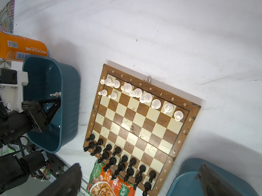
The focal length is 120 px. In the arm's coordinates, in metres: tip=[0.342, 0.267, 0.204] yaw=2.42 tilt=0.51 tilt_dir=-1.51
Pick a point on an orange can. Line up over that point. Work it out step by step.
Orange can: pixel (19, 48)
Spot straight below the gripper: (168, 118)
Error right in the image ≈ -0.376 m
Error up in the image ≈ 0.154 m
Image right, in the arm's axes = (cos(yaw), sin(yaw)) = (cos(2.42), sin(2.42)) = (-0.751, 0.661)
Image up, in the arm's axes = (-sin(yaw), cos(yaw)) = (-0.661, -0.751)
Move = error right × image right + error up × image up = -0.376 × (-0.751, 0.661) + 0.154 × (-0.661, -0.751) = (0.181, -0.364) m
Goal = tip + move = (0.342, 0.267) + (0.181, -0.364) = (0.523, -0.097) m
Distance to move = √(0.181² + (-0.364)²) = 0.407 m
Lined up already (within 0.02 m)? 0.407 ≥ 0.02, so no
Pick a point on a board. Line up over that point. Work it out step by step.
Board: pixel (135, 128)
Spot straight below the gripper: (168, 118)
Error right in the image ≈ -0.078 m
Error up in the image ≈ -0.030 m
Image right, in the arm's axes = (cos(yaw), sin(yaw)) = (cos(2.42), sin(2.42)) = (-0.751, 0.661)
Image up, in the arm's axes = (-sin(yaw), cos(yaw)) = (-0.661, -0.751)
Move = error right × image right + error up × image up = -0.078 × (-0.751, 0.661) + (-0.030) × (-0.661, -0.751) = (0.078, -0.029) m
Goal = tip + move = (0.342, 0.267) + (0.078, -0.029) = (0.420, 0.238) m
Distance to move = √(0.078² + (-0.029)²) = 0.083 m
Lined up already (within 0.02 m)? 0.083 ≥ 0.02, so no
